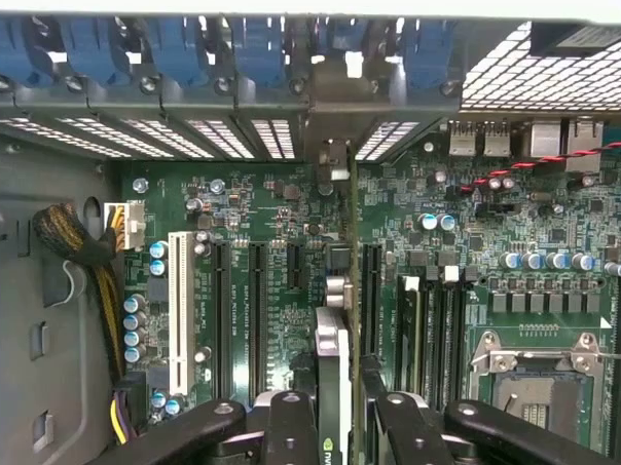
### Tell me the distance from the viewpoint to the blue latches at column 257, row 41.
95 mm

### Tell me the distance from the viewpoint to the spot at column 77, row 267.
179 mm

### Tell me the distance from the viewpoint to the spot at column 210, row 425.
93 mm

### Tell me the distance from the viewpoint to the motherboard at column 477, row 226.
221 mm

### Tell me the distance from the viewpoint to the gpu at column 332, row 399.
137 mm

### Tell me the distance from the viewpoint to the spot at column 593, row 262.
218 mm

